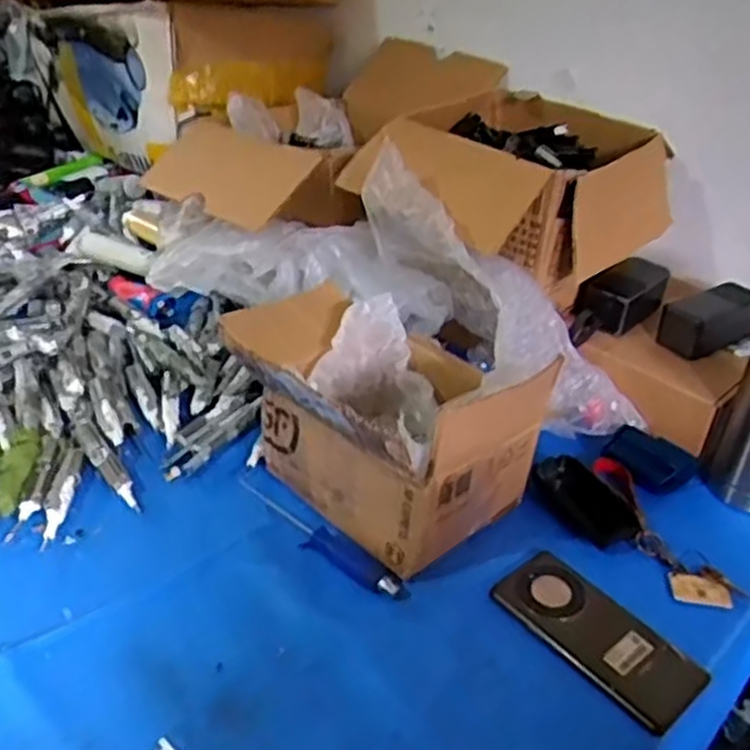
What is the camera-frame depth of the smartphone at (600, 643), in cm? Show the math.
Opposite edges: (516, 567), (686, 710)
Real size across the line of sight ≈ 17.4 cm
Size in the image = √((686 − 516)² + (710 − 567)²) = 222 px
Focal length ≈ 760 px
Depth = focal length × real size ÷ size in the image = 760 × 17.4 ÷ 222 = 59.6 cm
